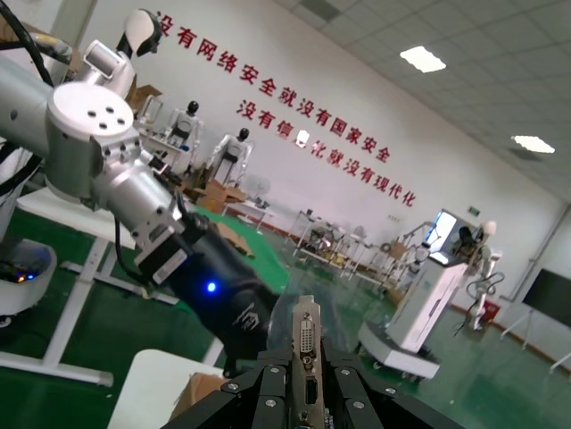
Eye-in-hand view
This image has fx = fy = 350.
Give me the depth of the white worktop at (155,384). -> Approximately 0.72 m.
